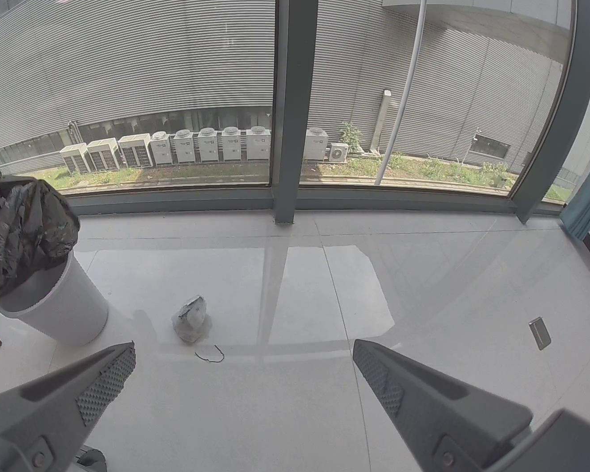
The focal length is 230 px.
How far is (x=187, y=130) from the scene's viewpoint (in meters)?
0.67

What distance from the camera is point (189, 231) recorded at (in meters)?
0.74

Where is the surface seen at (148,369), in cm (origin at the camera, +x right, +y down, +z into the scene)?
(-33.0, 32.3, 42.5)

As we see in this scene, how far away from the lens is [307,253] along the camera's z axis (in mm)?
750

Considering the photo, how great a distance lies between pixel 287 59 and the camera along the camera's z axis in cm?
46.7

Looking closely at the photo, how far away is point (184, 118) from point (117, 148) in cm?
28.5

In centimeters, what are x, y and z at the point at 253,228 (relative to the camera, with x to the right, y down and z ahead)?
(-14.2, -2.5, 78.9)

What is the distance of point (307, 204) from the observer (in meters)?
0.89

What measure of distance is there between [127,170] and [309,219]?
72.0cm

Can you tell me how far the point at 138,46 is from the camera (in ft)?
1.48

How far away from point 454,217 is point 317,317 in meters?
0.87

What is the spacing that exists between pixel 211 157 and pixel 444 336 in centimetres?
94.6

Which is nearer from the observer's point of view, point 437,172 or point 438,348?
point 438,348

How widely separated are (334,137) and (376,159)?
210 mm

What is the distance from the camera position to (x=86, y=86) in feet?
1.53

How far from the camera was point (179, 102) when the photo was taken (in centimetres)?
60.4

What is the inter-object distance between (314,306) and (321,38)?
0.79 meters

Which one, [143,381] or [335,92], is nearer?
[143,381]

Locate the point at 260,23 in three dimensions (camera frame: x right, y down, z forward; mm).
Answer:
(-65, -605, 508)

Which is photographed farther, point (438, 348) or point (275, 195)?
point (275, 195)

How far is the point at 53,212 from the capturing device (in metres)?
0.29
